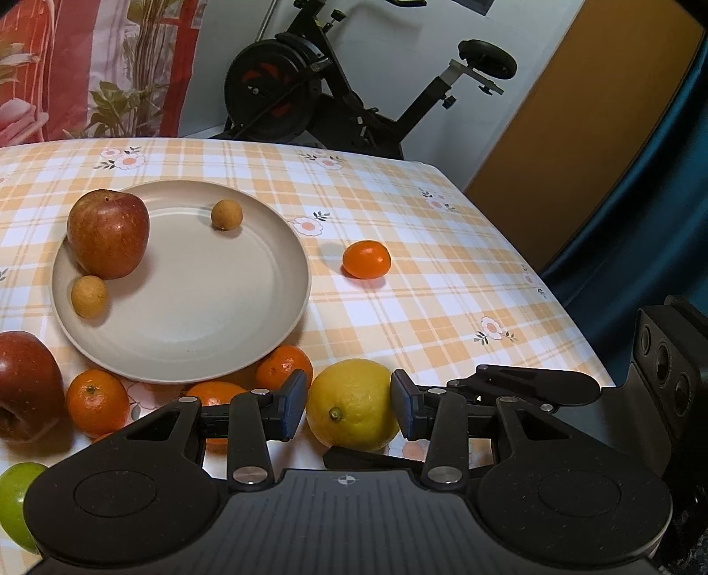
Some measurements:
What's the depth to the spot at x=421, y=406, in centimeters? Roughly 10.8 centimeters from the viewpoint.
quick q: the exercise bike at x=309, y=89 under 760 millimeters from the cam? No
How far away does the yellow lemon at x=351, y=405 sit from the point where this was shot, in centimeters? I'd estimate 13.9 centimeters.
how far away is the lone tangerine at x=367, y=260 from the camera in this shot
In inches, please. Somewhere near 11.3 inches.
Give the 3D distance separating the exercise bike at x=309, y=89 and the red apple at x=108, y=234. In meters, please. That's roughly 1.170 meters.
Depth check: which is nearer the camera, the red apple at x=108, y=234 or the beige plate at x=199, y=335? The nearer one is the red apple.
